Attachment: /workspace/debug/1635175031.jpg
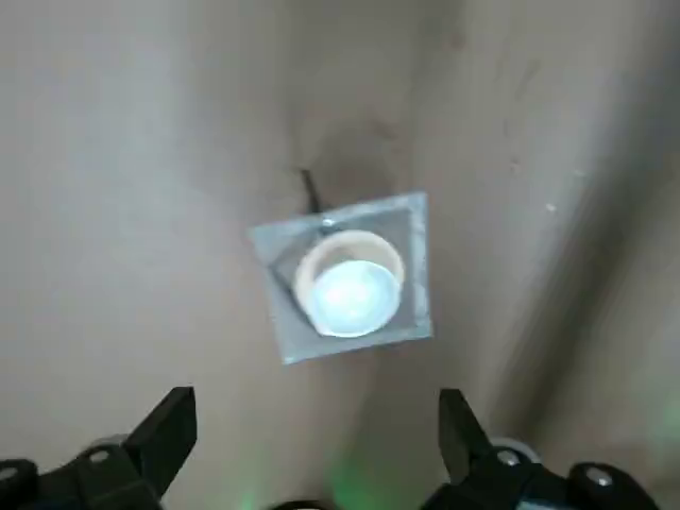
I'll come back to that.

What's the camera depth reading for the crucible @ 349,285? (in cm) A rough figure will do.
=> 31 centimeters
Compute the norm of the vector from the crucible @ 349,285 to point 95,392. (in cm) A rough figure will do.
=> 36 centimeters
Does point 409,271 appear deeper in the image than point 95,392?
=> no
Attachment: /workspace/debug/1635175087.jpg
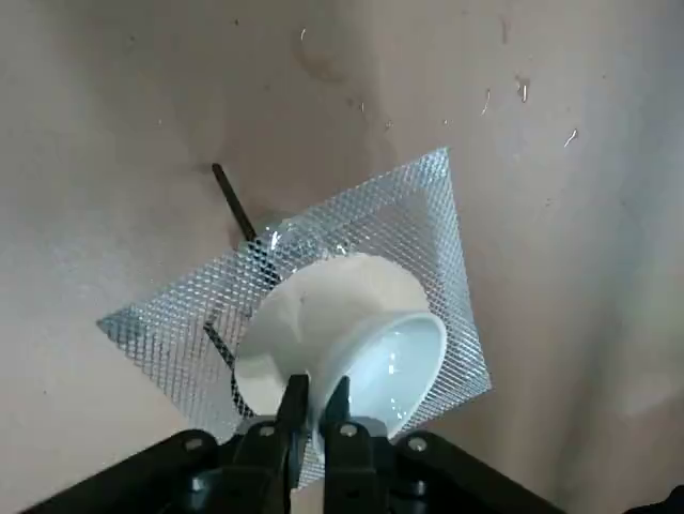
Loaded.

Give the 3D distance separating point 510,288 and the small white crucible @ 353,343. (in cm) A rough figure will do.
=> 29 centimeters
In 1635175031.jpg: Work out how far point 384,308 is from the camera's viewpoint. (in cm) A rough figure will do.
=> 32 centimeters
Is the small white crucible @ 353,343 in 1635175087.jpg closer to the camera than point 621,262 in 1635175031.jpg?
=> yes
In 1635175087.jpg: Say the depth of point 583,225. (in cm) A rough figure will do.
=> 39 centimeters
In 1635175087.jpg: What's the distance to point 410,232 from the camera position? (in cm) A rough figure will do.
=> 15 centimeters
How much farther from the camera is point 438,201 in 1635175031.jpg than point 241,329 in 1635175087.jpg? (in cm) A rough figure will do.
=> 30 centimeters
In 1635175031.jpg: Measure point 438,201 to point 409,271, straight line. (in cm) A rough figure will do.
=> 15 centimeters
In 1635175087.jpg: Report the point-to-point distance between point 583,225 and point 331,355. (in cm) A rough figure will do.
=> 35 centimeters
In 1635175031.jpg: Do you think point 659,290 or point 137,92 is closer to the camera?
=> point 137,92
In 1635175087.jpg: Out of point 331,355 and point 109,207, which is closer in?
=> point 331,355
